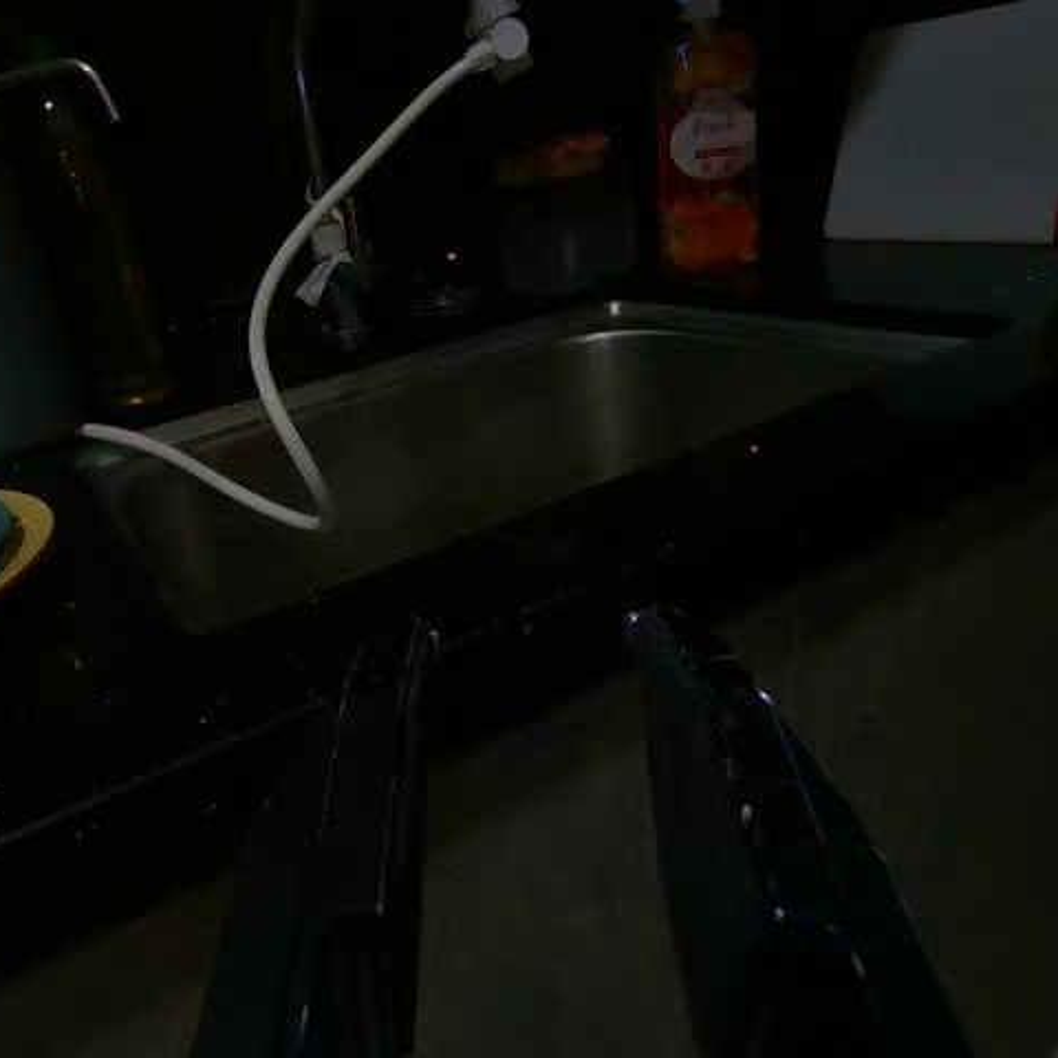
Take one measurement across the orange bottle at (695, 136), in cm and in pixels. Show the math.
True span ≈ 8.3 cm
Edge pixels: (660, 136), (754, 136)
Span in pixels = 754 - 660 = 94 px
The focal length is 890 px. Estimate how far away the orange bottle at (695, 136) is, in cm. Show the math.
Depth = focal length × true span / span in pixels = 890 × 8.3 / 94 = 78.6 cm
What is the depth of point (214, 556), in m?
0.663
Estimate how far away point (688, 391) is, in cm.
77.4
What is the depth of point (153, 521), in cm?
61.6
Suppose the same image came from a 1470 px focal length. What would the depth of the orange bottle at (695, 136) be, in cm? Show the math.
Depth = focal length × true span / span in pixels = 1470 × 8.3 / 94 = 129.8 cm
